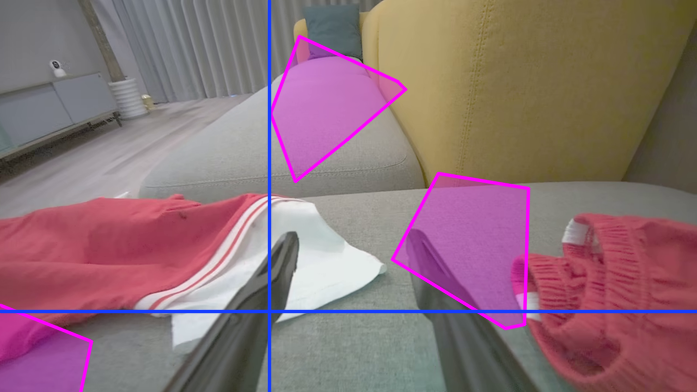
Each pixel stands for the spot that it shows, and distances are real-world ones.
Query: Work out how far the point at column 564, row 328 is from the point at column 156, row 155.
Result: 6.9 ft
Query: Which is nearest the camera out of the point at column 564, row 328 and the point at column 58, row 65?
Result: the point at column 564, row 328
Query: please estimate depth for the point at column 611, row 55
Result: 1.0 ft
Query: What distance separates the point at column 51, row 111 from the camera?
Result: 6.1 ft
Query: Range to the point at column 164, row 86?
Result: 10.7 ft
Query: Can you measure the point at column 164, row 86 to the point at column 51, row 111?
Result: 5.3 ft
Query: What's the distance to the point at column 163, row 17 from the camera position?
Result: 9.4 ft
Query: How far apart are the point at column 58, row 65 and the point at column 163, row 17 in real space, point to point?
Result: 4.1 ft
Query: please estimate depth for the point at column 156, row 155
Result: 5.5 ft
